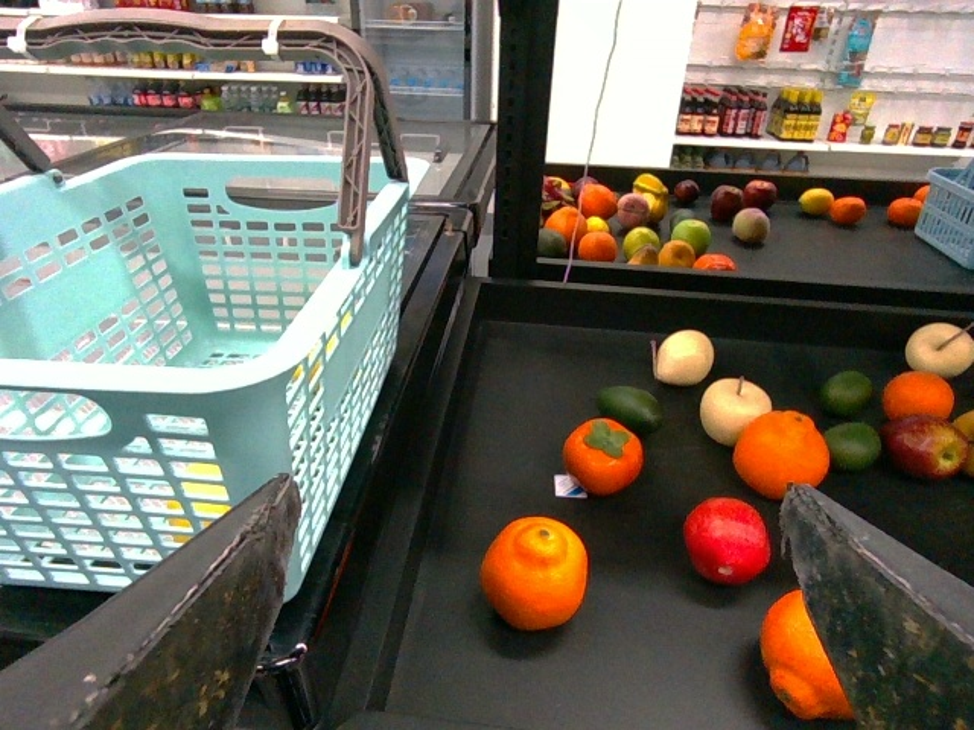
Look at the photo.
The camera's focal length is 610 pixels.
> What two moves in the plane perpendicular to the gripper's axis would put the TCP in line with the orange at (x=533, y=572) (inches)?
1.2 to the right / 12.3 down
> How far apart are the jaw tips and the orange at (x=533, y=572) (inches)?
16.0
